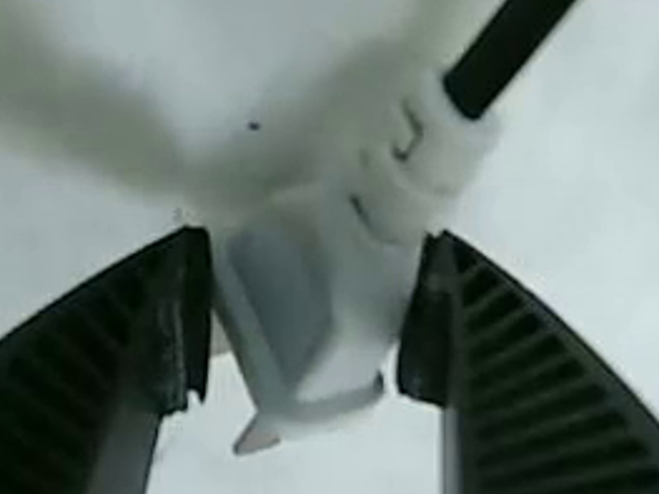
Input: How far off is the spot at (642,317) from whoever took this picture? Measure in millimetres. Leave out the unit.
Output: 137
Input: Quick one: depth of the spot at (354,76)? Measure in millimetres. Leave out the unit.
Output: 109
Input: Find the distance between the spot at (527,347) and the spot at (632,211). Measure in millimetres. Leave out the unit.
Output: 22
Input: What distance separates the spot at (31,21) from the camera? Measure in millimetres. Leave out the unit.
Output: 106
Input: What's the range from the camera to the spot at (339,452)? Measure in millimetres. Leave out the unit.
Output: 173
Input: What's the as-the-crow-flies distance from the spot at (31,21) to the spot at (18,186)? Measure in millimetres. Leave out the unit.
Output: 27
